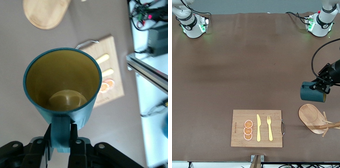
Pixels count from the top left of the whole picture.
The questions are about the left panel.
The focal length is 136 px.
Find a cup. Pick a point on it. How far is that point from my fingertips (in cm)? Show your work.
Where the fingertips would meet: pixel (62, 136), depth ~ 16.4 cm
Cup: pixel (63, 105), depth ~ 20.2 cm
Forward = object depth - fingertip depth = 20.2 - 16.4 = 3.8 cm
Right of the fingertips ~ -0.1 cm
Down from the fingertips ~ -3.3 cm
Distance = sqrt(forward**2 + right**2 + down**2) = sqrt(3.8**2 + (-0.1)**2 + (-3.3)**2) = 5.0 cm
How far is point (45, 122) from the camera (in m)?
0.745
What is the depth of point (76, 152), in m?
0.098
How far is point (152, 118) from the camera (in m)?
0.913
